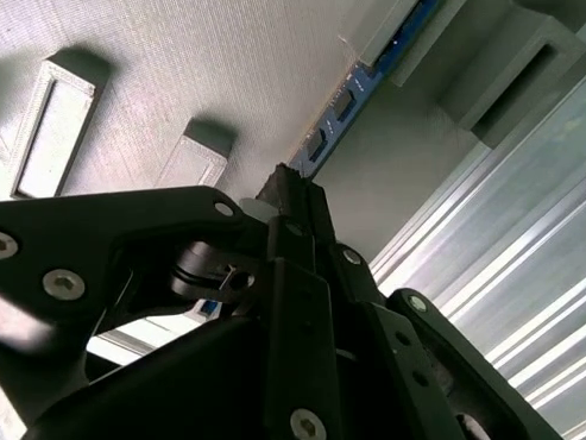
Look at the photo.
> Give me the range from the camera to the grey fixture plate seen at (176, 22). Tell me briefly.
Measured from the camera, the grey fixture plate seen at (176, 22) is 14.4 cm away.
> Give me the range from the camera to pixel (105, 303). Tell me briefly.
Measured from the camera, pixel (105, 303) is 7.4 cm away.
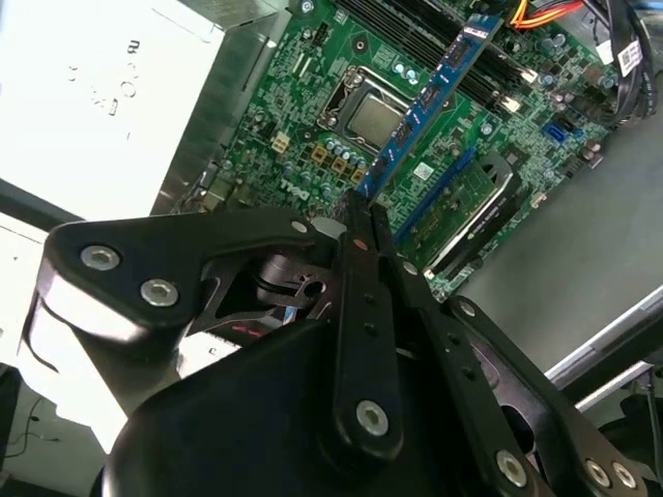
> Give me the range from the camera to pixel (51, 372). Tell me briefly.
Measured from the camera, pixel (51, 372) is 8.1 cm away.
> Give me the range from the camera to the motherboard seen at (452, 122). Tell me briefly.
Measured from the camera, the motherboard seen at (452, 122) is 31.0 cm away.
